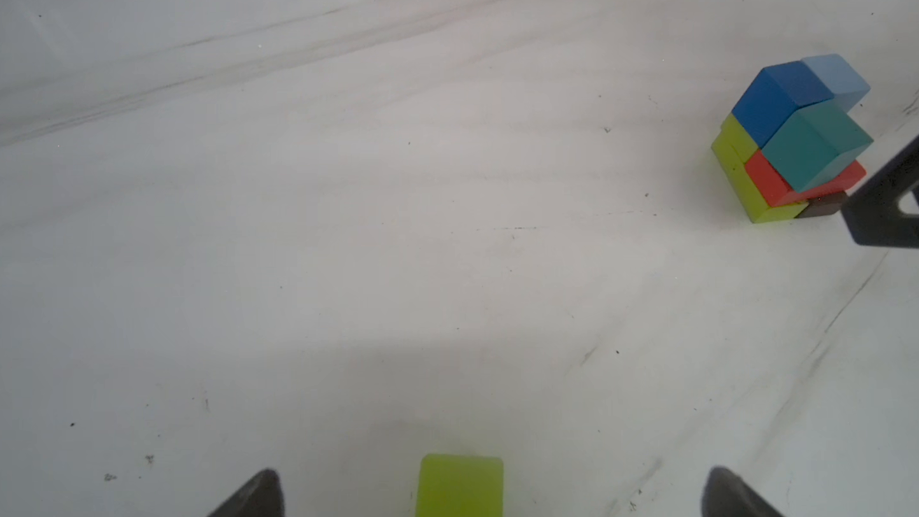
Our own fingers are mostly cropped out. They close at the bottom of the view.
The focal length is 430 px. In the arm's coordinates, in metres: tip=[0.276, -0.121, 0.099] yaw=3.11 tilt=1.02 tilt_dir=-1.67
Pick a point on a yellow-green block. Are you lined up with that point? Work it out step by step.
Yellow-green block: pixel (460, 491)
Spot straight below the gripper: (469, 511)
Offset right in the picture ≈ -0.003 m
Offset up in the picture ≈ 0.006 m
Picture right, in the arm's axes = (cos(yaw), sin(yaw)) = (cos(3.11), sin(3.11)) = (-1.000, 0.032)
Picture up, in the arm's axes = (-sin(yaw), cos(yaw)) = (-0.032, -1.000)
Move = offset right × picture right + offset up × picture up = -0.003 × (-1.000, 0.032) + 0.006 × (-0.032, -1.000) = (0.003, -0.006) m
New position = tip + move = (0.276, -0.121) + (0.003, -0.006) = (0.279, -0.127) m
Length of the move = √(0.003² + (-0.006)²) = 0.007 m
Lined up (within 0.02 m)? 0.007 < 0.02, so yes
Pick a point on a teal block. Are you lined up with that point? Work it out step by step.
Teal block: pixel (816, 143)
Spot straight below the gripper: (469, 511)
Offset right in the picture ≈ 0.173 m
Offset up in the picture ≈ 0.153 m
Picture right, in the arm's axes = (cos(yaw), sin(yaw)) = (cos(3.11), sin(3.11)) = (-1.000, 0.032)
Picture up, in the arm's axes = (-sin(yaw), cos(yaw)) = (-0.032, -1.000)
Move = offset right × picture right + offset up × picture up = 0.173 × (-1.000, 0.032) + 0.153 × (-0.032, -1.000) = (-0.178, -0.147) m
New position = tip + move = (0.276, -0.121) + (-0.178, -0.147) = (0.098, -0.268) m
Length of the move = √((-0.178)² + (-0.147)²) = 0.231 m
Lined up (within 0.02 m)? 0.231 ≥ 0.02, so no
